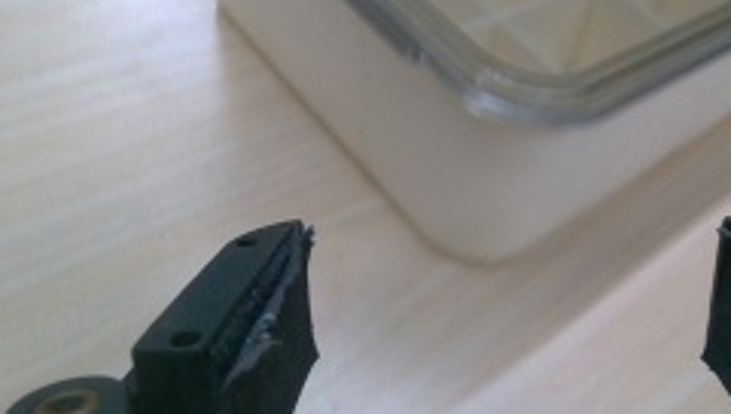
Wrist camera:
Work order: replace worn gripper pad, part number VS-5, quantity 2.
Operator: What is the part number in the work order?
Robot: VS-5
Operator: Which is closest to the camera between the spot at pixel [123, 13] and the spot at pixel [41, 330]?
Robot: the spot at pixel [41, 330]
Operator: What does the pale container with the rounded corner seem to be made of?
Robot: It seems to be made of plastic.
Operator: What's the distance between the box at pixel [488, 147] and the spot at pixel [363, 38]? In inches, please.
Robot: ~2.1 in
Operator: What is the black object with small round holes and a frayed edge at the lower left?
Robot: A gripper finger
Operator: Which sits in front relative to the camera, the box at pixel [488, 147] or the spot at pixel [699, 123]?
Robot: the box at pixel [488, 147]
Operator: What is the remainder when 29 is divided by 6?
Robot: The remainder is 5.
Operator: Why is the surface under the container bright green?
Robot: The surface isn't bright green; it is a pale, light wood color.
